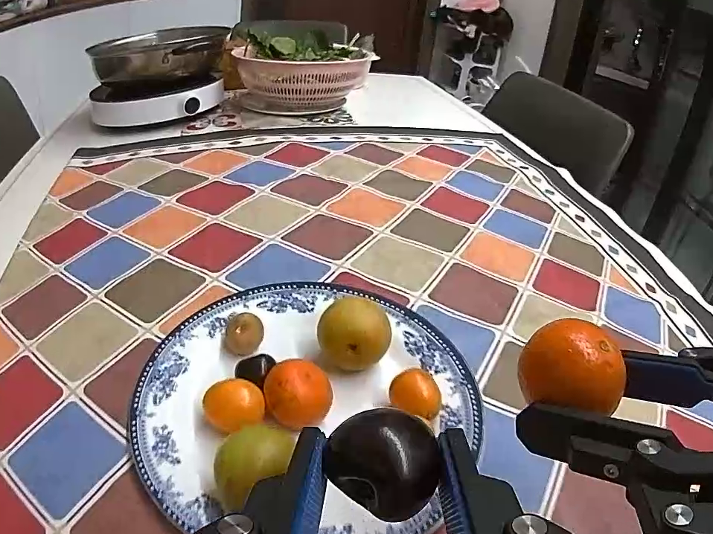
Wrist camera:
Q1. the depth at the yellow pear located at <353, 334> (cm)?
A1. The depth is 28 cm.

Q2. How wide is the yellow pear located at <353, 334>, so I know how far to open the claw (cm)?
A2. About 5 cm.

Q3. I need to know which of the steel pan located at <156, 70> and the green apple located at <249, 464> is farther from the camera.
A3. My answer is the steel pan.

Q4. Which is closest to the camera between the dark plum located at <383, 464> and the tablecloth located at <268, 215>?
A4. The dark plum, I think.

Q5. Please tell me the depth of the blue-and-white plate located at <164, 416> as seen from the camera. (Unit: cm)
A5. Close to 25 cm.

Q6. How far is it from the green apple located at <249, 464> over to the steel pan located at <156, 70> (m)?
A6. Best guess: 0.66 m.

